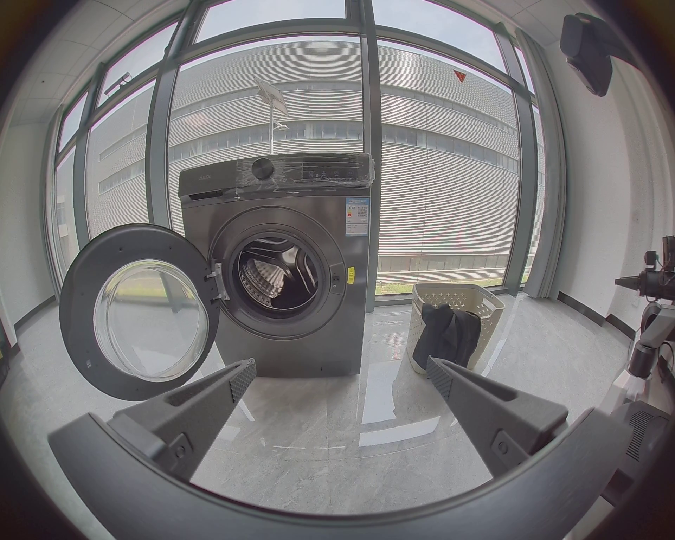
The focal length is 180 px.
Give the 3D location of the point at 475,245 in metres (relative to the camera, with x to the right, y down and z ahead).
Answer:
(1.145, -0.196, 1.282)

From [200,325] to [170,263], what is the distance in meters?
0.180

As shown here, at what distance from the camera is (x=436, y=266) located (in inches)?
51.70

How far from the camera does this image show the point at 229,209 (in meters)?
0.462

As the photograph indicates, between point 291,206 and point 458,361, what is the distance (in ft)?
2.592

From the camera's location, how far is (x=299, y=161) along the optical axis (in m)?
0.441

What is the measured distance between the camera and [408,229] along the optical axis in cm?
118.8

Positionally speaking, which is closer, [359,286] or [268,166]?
[268,166]

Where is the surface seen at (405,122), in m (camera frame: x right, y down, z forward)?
(0.439, -0.939, 0.928)

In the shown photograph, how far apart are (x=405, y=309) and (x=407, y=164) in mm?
984

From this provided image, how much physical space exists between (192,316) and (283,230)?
14.18 inches

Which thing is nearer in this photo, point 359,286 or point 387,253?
point 359,286

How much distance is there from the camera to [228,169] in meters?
0.425

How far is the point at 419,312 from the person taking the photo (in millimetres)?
684

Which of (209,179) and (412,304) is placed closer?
(209,179)

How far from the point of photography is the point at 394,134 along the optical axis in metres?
0.956

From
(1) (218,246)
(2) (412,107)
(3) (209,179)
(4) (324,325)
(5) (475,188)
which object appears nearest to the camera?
(3) (209,179)

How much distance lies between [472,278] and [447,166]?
38.21 inches

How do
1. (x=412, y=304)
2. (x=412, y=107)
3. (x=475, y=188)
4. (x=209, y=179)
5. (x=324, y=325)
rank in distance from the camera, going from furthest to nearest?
(x=475, y=188) > (x=412, y=107) > (x=412, y=304) > (x=324, y=325) > (x=209, y=179)

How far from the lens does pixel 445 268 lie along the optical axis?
4.359 feet

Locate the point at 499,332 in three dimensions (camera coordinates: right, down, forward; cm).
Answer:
(103.6, 40.3, 89.1)

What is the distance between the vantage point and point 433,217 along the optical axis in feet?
3.828

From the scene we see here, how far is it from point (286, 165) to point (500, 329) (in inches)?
57.76
